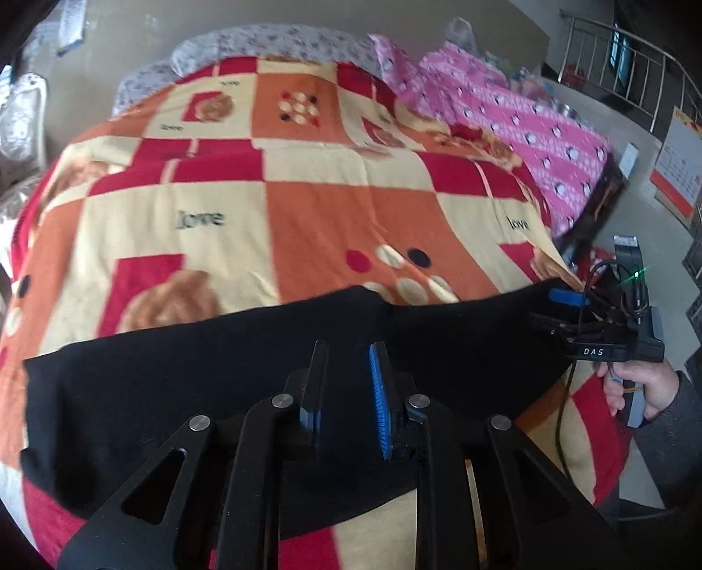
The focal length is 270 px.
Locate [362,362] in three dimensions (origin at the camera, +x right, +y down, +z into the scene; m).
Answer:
(0.010, 0.048, 0.166)

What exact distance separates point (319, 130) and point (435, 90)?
70.7 centimetres

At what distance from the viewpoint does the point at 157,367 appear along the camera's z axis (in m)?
0.138

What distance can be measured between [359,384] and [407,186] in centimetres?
30.3

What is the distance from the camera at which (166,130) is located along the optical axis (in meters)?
0.440

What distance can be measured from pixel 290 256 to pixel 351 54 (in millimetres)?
965

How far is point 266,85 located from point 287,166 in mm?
532

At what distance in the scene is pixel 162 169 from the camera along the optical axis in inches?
10.47

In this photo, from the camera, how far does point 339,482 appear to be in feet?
0.413

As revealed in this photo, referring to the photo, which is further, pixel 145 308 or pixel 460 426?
pixel 145 308

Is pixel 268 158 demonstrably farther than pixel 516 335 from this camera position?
Yes

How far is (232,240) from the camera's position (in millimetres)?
256

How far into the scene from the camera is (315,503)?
116 mm

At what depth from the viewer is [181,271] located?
0.735ft

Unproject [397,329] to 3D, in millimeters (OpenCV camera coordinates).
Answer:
(35, 30, 186)

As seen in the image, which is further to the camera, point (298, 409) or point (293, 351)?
point (293, 351)

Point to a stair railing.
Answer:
(635, 48)

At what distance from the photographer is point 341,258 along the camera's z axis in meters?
0.277
